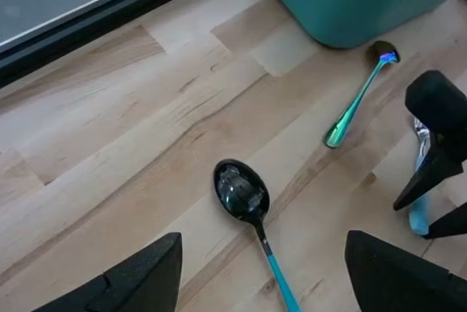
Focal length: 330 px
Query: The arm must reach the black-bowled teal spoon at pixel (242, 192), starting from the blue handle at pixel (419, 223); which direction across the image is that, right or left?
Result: left
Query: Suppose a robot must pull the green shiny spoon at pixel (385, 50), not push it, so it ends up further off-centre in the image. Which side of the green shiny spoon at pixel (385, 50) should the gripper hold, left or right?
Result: right
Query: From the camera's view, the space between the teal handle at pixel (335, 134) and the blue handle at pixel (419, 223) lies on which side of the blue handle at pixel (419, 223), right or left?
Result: left
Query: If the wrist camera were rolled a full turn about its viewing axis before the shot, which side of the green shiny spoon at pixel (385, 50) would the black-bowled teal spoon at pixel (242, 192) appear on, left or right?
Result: left
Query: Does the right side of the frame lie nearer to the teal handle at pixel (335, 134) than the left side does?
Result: yes
